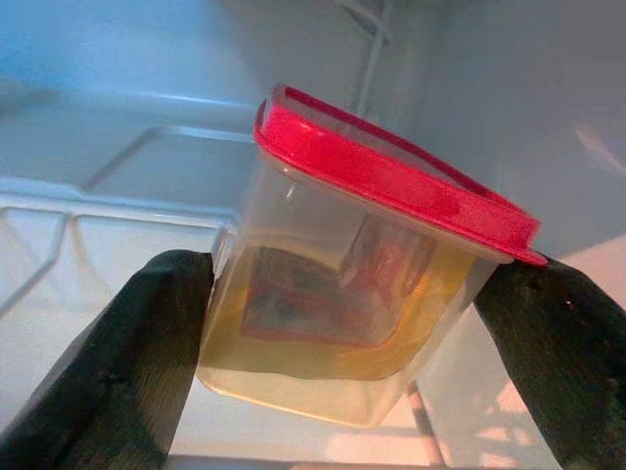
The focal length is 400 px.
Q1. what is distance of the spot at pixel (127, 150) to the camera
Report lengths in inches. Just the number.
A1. 9

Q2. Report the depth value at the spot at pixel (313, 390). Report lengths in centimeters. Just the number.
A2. 10

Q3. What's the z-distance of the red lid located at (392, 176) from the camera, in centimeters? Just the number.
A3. 7

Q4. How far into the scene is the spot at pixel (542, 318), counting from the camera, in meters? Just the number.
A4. 0.08

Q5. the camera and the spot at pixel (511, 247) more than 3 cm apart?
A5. yes

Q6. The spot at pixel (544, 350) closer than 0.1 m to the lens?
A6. yes

